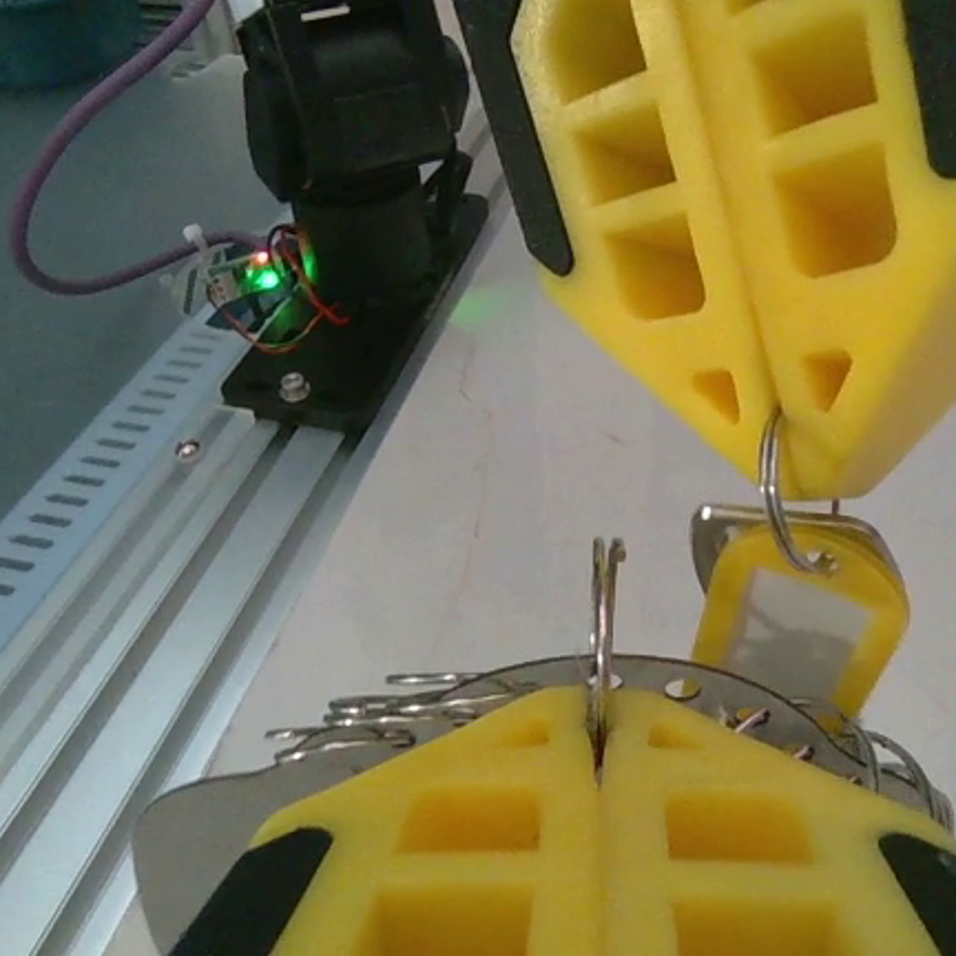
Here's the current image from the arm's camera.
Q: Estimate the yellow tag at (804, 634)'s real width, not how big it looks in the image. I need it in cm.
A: 2.2 centimeters
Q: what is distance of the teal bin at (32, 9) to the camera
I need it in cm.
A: 58.0 centimeters
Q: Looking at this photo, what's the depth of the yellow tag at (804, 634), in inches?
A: 4.0 inches
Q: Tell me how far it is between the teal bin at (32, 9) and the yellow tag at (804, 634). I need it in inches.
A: 27.4 inches
